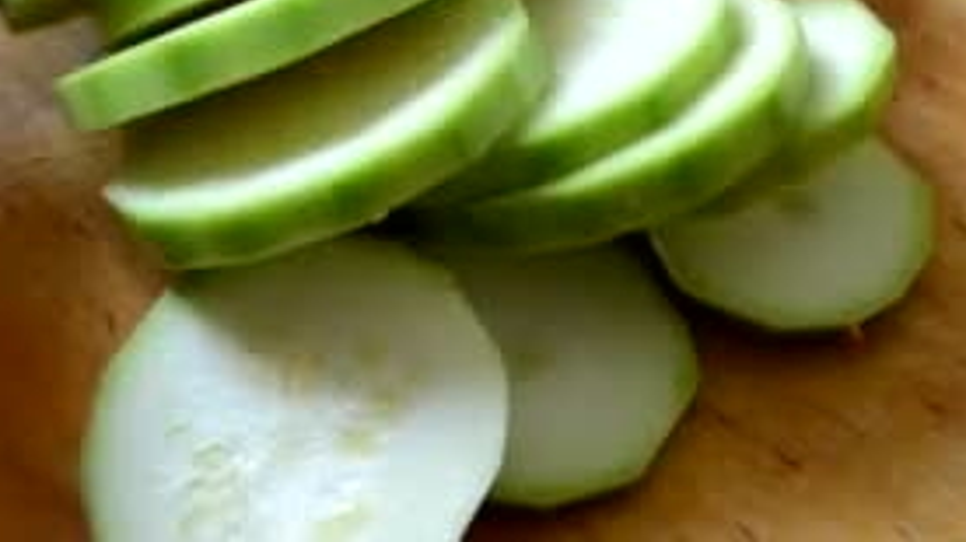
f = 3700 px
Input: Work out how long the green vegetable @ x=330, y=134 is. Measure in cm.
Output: 6.4 cm
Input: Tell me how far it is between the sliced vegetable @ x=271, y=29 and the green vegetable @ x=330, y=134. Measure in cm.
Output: 2.1 cm
